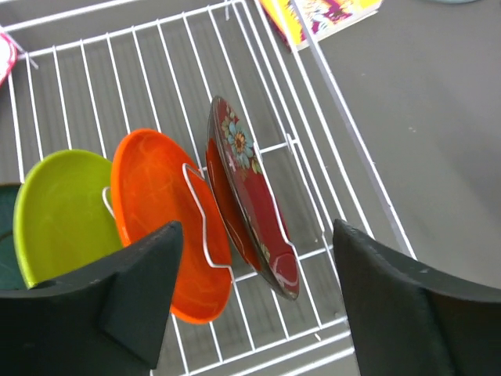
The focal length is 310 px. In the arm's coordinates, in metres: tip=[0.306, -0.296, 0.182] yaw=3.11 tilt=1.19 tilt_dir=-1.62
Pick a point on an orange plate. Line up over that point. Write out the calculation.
Orange plate: pixel (152, 196)
Where the gripper would land: (255, 235)
Error right in the image ≈ -0.072 m
Error up in the image ≈ 0.034 m
Image right, in the arm's axes = (cos(yaw), sin(yaw)) = (cos(3.11), sin(3.11)) = (-1.000, 0.032)
Image up, in the arm's axes = (-sin(yaw), cos(yaw)) = (-0.032, -1.000)
Move = error right × image right + error up × image up = -0.072 × (-1.000, 0.032) + 0.034 × (-0.032, -1.000) = (0.071, -0.036) m
Target = tip + move = (0.306, -0.296) + (0.071, -0.036) = (0.377, -0.332) m
Distance to move = √(0.071² + (-0.036)²) = 0.080 m
Already lined up (within 0.02 m)? 0.080 ≥ 0.02, so no
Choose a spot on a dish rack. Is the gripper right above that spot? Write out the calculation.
Dish rack: pixel (84, 92)
Where the gripper would land: (255, 235)
Error right in the image ≈ -0.192 m
Error up in the image ≈ 0.183 m
Image right, in the arm's axes = (cos(yaw), sin(yaw)) = (cos(3.11), sin(3.11)) = (-1.000, 0.032)
Image up, in the arm's axes = (-sin(yaw), cos(yaw)) = (-0.032, -1.000)
Move = error right × image right + error up × image up = -0.192 × (-1.000, 0.032) + 0.183 × (-0.032, -1.000) = (0.186, -0.189) m
Target = tip + move = (0.306, -0.296) + (0.186, -0.189) = (0.492, -0.485) m
Distance to move = √(0.186² + (-0.189)²) = 0.265 m
Lined up (within 0.02 m)? 0.265 ≥ 0.02, so no
